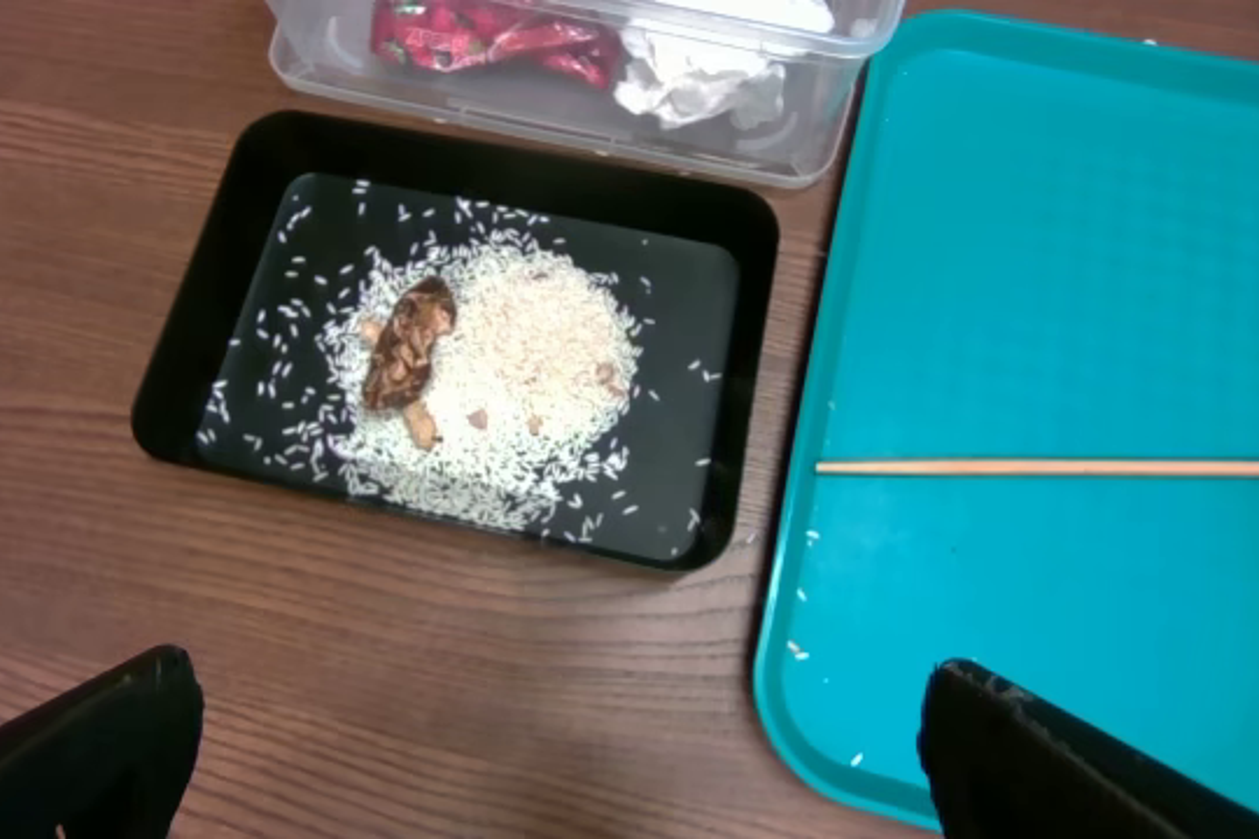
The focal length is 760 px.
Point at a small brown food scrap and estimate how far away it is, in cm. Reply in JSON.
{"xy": [425, 315], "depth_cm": 36.7}
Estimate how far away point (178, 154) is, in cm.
41.7
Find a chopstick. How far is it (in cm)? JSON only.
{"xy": [833, 467], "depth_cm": 35.5}
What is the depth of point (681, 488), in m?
0.356
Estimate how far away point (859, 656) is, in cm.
33.3
